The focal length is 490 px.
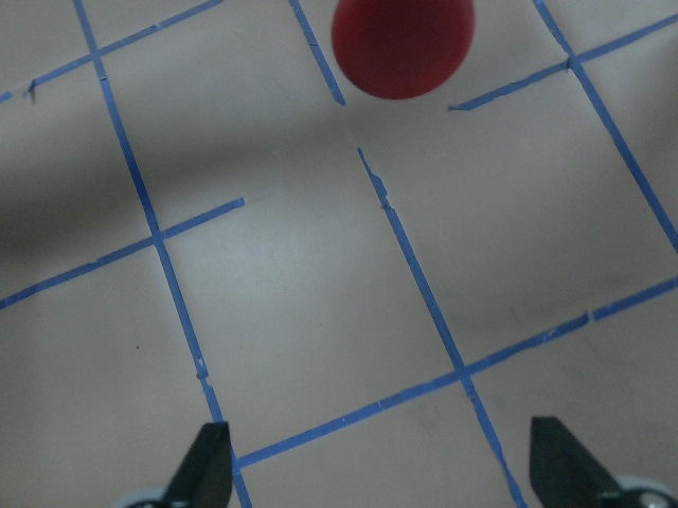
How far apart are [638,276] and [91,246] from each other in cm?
56.0

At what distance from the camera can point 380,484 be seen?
0.460 metres

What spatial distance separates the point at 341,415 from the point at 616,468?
0.252 m

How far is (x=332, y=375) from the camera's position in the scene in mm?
483

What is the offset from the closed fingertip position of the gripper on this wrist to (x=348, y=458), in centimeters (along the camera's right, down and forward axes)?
(-0.5, 13.7, 30.7)

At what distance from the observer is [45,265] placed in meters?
0.537

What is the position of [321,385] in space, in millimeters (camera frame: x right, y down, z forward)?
(-19, 129, 482)

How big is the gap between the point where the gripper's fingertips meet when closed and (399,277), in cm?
33.8

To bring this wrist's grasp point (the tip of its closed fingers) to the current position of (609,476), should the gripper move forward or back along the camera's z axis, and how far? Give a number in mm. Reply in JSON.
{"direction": "back", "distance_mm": 48}

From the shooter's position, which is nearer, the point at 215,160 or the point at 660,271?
the point at 660,271

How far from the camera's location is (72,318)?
523 mm

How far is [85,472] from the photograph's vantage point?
1.613 feet

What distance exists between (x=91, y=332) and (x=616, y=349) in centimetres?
52.2

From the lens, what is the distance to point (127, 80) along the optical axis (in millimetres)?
568

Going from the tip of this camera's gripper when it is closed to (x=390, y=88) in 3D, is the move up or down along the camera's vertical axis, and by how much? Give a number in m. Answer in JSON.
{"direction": "up", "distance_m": 0.113}

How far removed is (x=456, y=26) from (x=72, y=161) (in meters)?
0.529

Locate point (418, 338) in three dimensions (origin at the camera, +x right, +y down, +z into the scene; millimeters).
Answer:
(76, 82, 481)

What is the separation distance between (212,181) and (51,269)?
20.0 centimetres

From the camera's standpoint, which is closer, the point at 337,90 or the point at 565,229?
the point at 565,229

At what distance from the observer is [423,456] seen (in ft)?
1.510

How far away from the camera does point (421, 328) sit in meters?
0.482

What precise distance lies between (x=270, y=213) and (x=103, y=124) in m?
0.227

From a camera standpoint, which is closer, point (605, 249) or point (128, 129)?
point (605, 249)

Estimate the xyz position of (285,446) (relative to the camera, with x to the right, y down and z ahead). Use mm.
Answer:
(-54, 186, 475)

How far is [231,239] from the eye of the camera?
1.704 feet
